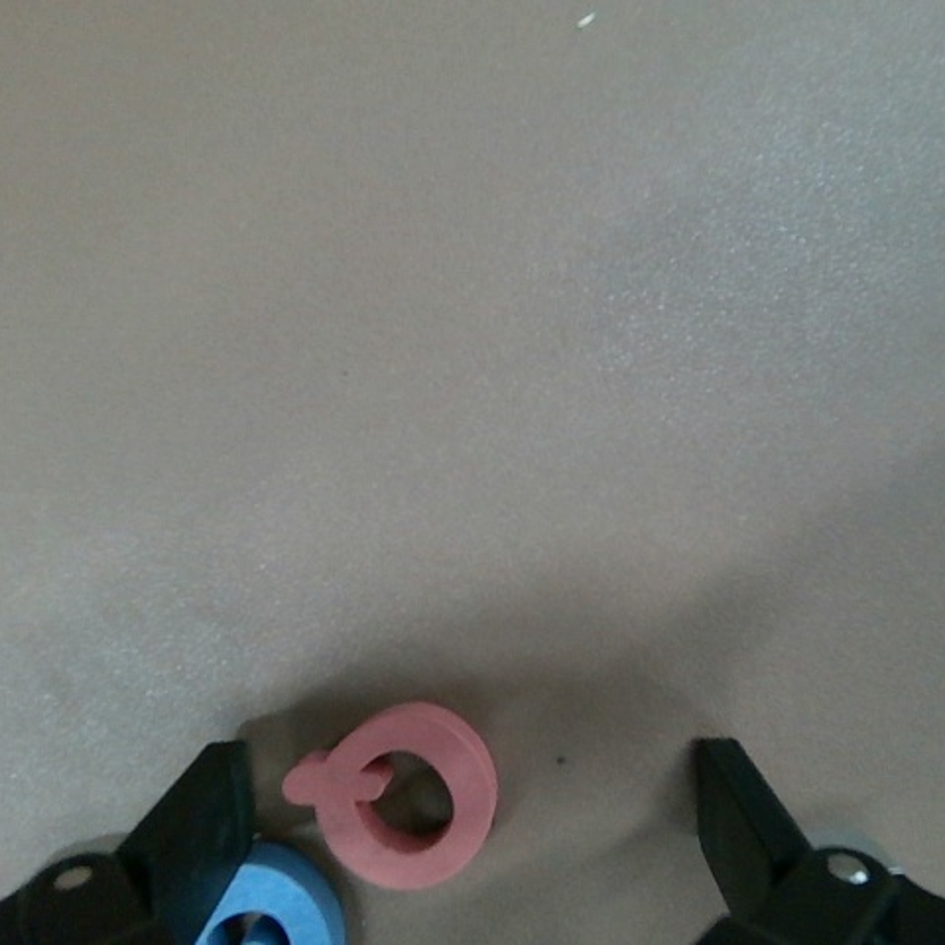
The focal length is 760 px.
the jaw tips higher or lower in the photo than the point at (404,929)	Higher.
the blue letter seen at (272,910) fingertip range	4.8 centimetres.
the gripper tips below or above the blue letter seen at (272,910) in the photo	Above.
